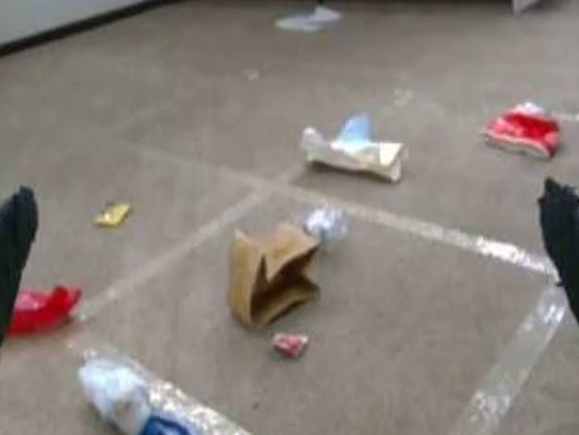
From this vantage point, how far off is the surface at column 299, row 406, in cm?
79.0 cm

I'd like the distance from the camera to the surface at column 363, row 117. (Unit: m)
1.519 m

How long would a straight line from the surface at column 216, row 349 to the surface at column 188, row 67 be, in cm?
153.3 cm

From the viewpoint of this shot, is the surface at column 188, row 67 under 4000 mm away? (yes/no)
yes

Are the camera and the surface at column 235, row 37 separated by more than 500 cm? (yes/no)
no

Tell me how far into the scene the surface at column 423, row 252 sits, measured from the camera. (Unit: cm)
106.9 cm

